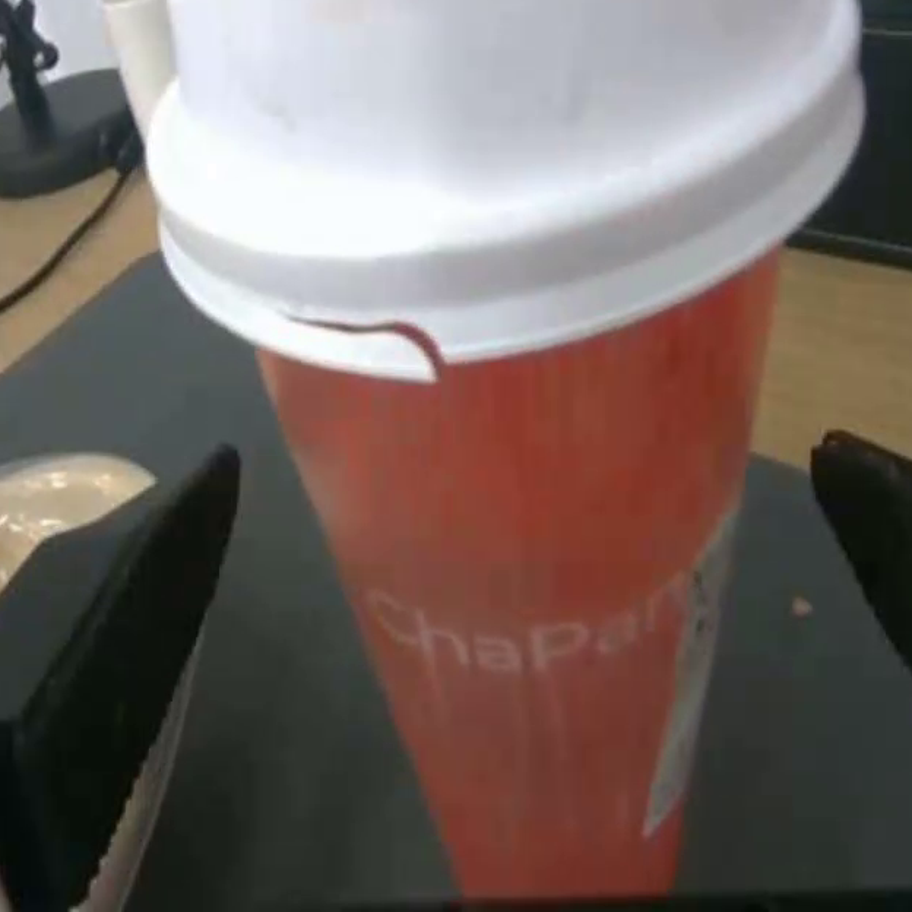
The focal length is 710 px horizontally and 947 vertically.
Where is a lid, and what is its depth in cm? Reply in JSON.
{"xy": [500, 127], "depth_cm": 5.9}
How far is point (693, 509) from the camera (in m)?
0.090
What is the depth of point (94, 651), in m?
0.081
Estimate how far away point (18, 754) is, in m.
0.069
